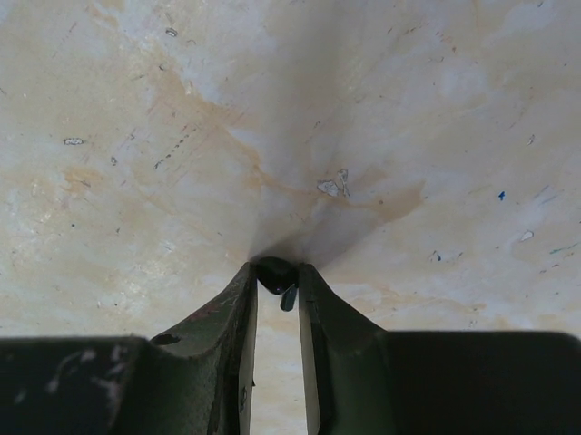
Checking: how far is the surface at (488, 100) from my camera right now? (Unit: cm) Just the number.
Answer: 10.8
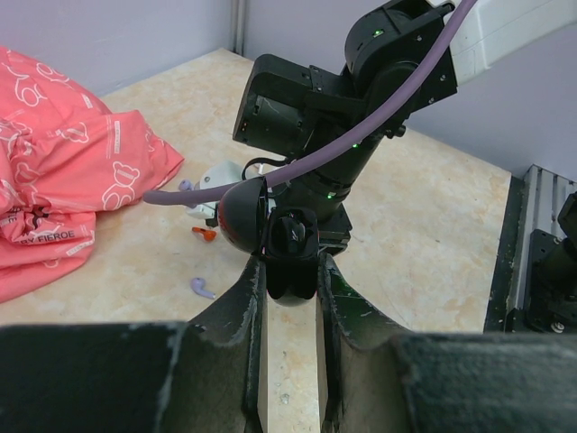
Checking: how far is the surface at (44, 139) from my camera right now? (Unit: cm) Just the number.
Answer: 39.7
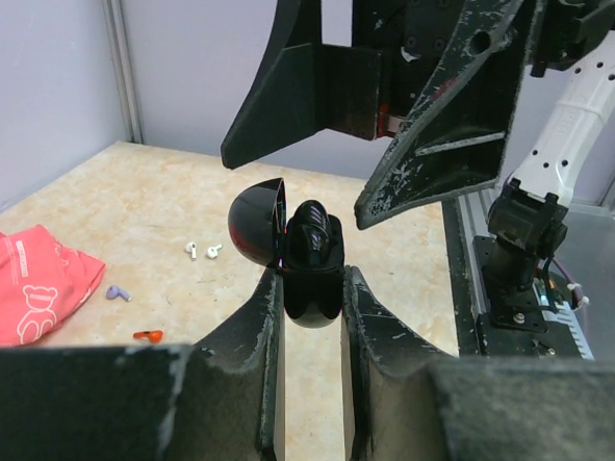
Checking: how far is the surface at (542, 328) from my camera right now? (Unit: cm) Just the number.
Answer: 50.4
